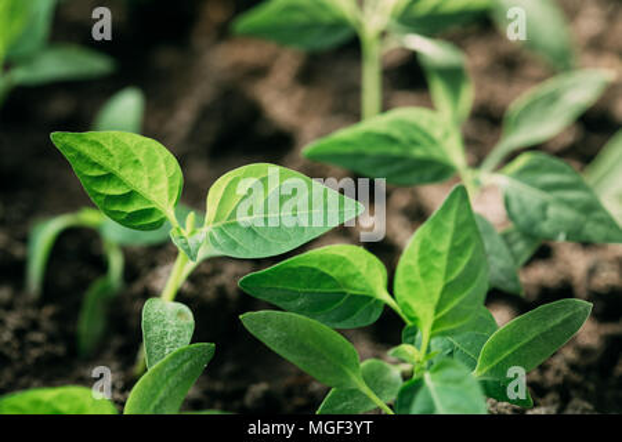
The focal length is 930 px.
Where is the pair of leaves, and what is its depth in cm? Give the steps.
Location: (231, 198)
Edges: (54, 142), (353, 217)
Size in pixels = sqrt((353 - 54)^2 + (217 - 142)^2) = 308 px
Physical size ≈ 6.4 cm
Depth = focal length * physical size / size in pixels = 930 * 6.4 / 308 = 19.3 cm
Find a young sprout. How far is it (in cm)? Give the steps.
Location: (427, 314)
Edges: (242, 316), (571, 336)
Size in pixels = sqrt((571 - 242)^2 + (336 - 316)^2) = 330 px
Physical size ≈ 6.8 cm
Depth = focal length * physical size / size in pixels = 930 * 6.8 / 330 = 19.2 cm
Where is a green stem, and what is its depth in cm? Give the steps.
Location: (371, 76)
Edges: (371, 35), (371, 116)
Size in pixels = 116 - 35 = 81 px
Physical size ≈ 2.4 cm
Depth = focal length * physical size / size in pixels = 930 * 2.4 / 81 = 27.6 cm
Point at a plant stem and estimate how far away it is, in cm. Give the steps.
Location: (169, 297)
Edges: (134, 375), (185, 256)
Size in pixels = sqrt((185 - 134)^2 + (375 - 256)^2) = 129 px
Physical size ≈ 2.9 cm
Depth = focal length * physical size / size in pixels = 930 * 2.9 / 129 = 20.9 cm
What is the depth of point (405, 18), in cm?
26.6
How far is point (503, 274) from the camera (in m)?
0.22
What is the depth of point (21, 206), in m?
0.28
